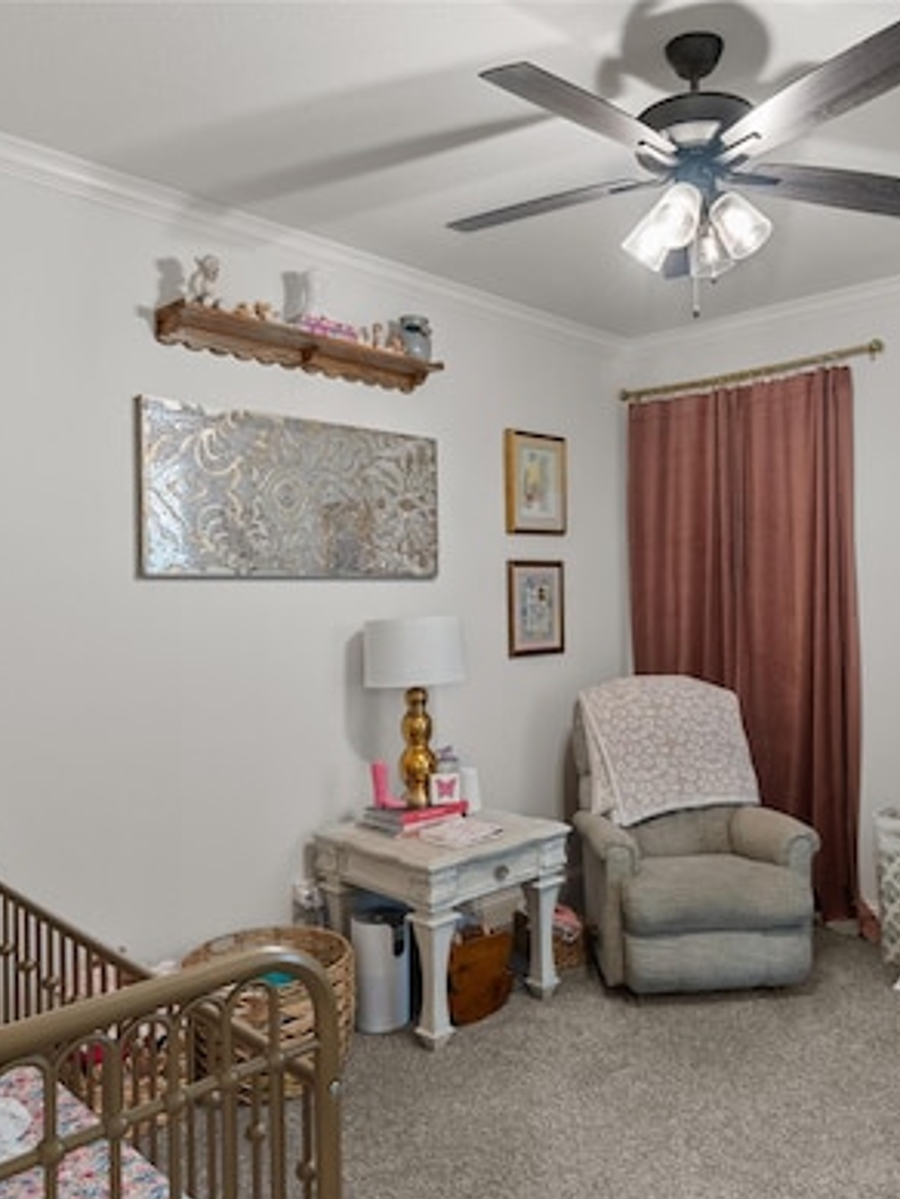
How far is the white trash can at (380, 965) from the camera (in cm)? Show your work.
Endpoints: (378, 909), (387, 1034)
Actual size: about 40.1 cm
Size in the image = sqrt((387 - 378)^2 + (1034 - 909)^2) = 125 px
Focal length: about 990 px
Distance = focal length * actual size / size in the image = 990 * 40.1 / 125 = 317.6 cm
